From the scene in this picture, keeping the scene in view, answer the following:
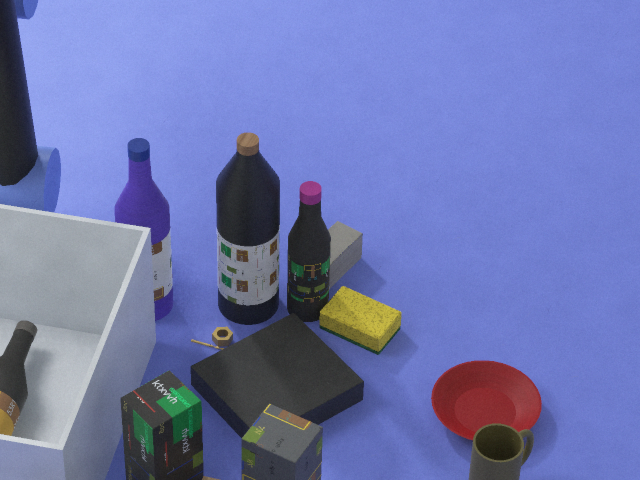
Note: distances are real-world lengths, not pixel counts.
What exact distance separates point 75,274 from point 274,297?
28.9 cm

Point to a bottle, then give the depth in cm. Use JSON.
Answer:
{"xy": [308, 257], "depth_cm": 278.9}

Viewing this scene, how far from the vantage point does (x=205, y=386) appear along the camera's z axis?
8.998 ft

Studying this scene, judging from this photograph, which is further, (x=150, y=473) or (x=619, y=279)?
(x=619, y=279)

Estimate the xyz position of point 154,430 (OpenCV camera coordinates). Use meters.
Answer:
(-0.203, 0.234, 2.463)

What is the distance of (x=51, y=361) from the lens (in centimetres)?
280.6

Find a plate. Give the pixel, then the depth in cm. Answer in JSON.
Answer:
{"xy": [485, 397], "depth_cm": 277.3}

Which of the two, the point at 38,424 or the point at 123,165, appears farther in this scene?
the point at 123,165

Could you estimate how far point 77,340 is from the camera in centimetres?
283.7

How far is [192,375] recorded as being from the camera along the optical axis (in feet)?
9.070

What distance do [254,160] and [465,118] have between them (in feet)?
2.020

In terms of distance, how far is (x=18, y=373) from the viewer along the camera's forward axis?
8.872 feet

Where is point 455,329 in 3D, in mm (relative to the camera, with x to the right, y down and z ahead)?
(194, 128, 2873)

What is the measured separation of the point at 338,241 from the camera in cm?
292.7

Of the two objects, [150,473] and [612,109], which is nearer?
[150,473]

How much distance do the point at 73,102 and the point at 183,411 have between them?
88.8 centimetres

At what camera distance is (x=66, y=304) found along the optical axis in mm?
2817

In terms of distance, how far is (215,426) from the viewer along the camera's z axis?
2730mm

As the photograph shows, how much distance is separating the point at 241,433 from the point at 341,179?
54.8 cm
